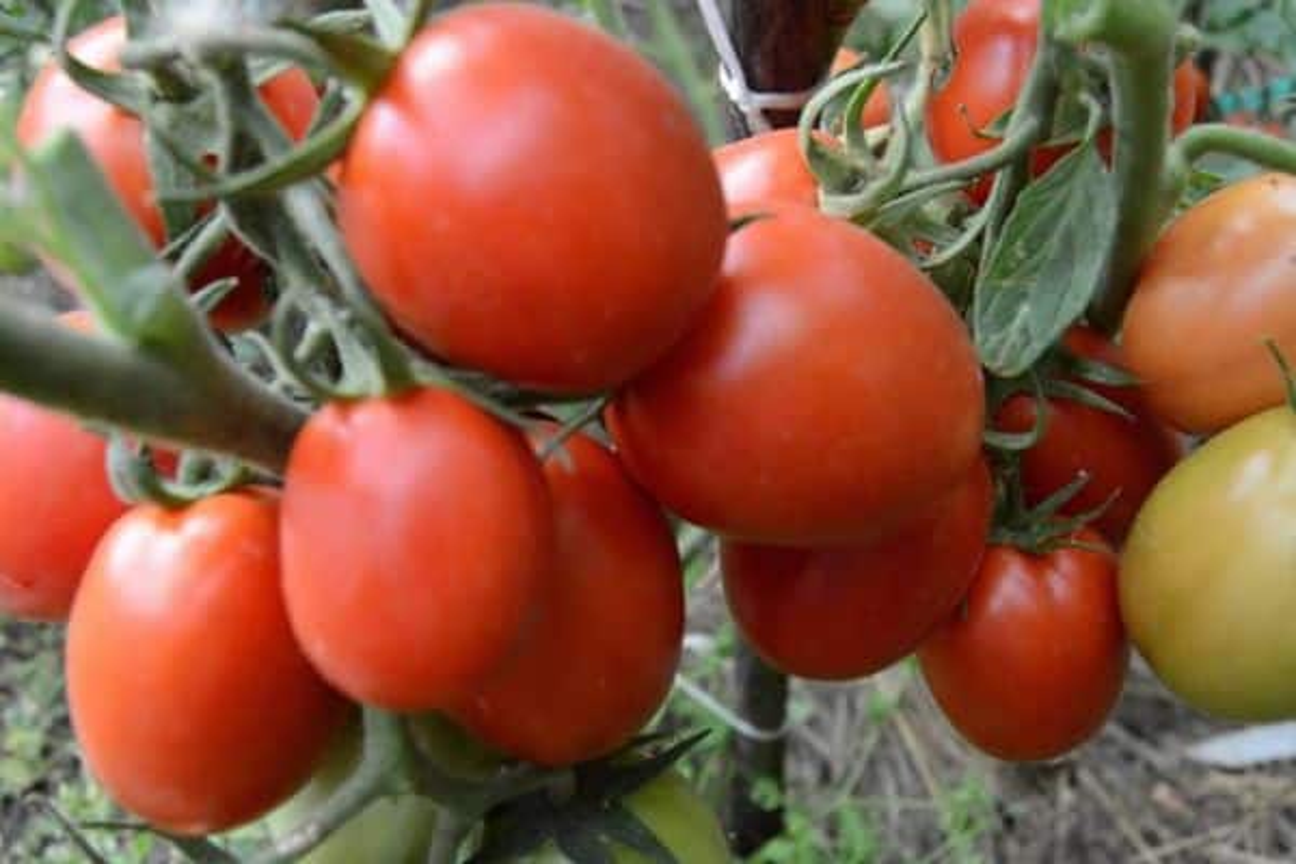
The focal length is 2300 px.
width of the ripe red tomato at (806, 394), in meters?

It measures about 0.056m.

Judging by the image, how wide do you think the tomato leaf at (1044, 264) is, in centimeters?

My estimate is 1.9cm.

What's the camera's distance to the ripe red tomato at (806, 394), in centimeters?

The camera is 35.7cm from the ripe red tomato at (806, 394).

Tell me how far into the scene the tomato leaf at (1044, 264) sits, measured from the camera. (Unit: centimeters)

40.7cm.

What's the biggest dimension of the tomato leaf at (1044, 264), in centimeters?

I make the tomato leaf at (1044, 264) about 4.4cm.

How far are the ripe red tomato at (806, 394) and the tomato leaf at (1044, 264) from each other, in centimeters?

Estimated: 7.2cm.

